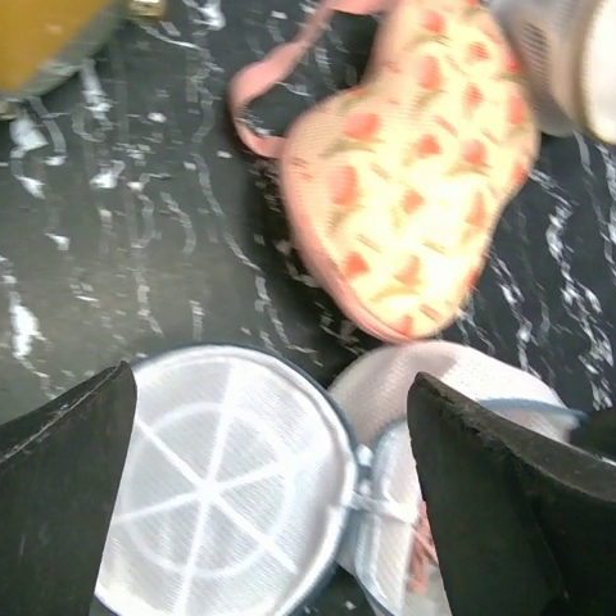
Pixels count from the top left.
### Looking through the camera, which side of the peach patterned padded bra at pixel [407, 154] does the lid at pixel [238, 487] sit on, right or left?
left

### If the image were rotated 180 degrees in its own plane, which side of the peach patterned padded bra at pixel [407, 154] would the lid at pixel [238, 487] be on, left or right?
right

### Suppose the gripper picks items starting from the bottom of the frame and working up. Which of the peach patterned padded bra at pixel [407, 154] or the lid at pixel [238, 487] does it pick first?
the lid

